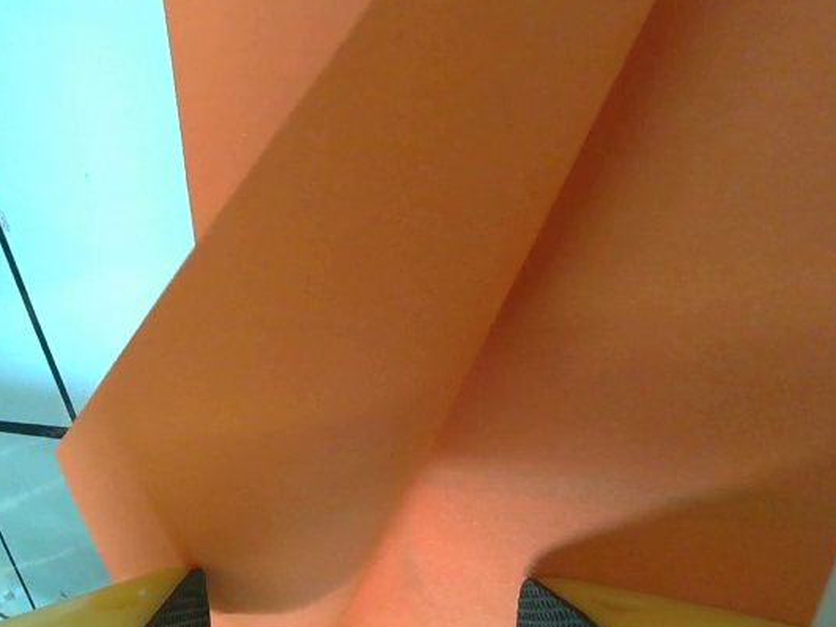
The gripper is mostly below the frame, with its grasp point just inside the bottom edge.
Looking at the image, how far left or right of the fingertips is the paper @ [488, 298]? 13 mm right.
